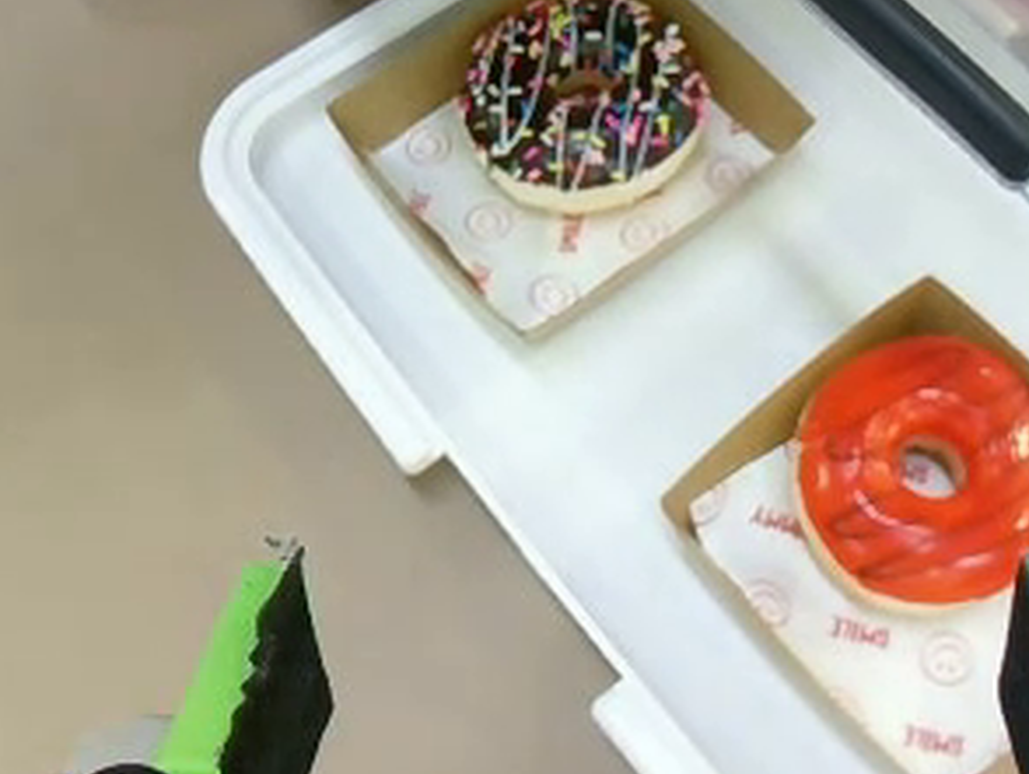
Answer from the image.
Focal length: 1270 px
Suppose the red-glazed donut near (950,401) stays put and the sprinkled donut near (582,89) gets nudged toward it. Seen from the camera, does the sprinkled donut near (582,89) slide left or right?
=> right
With the camera turned upside down around its lens axis, which side of the red-glazed donut near (950,401) would the sprinkled donut near (582,89) be on, left or right?
=> right
A scan reads the image's pixels row by row starting from the bottom. Which does it reach first, the sprinkled donut near (582,89) or the red-glazed donut near (950,401)?
=> the red-glazed donut
If the picture were flipped upside down, would the sprinkled donut near (582,89) be below the red-glazed donut near (950,401)?
=> yes
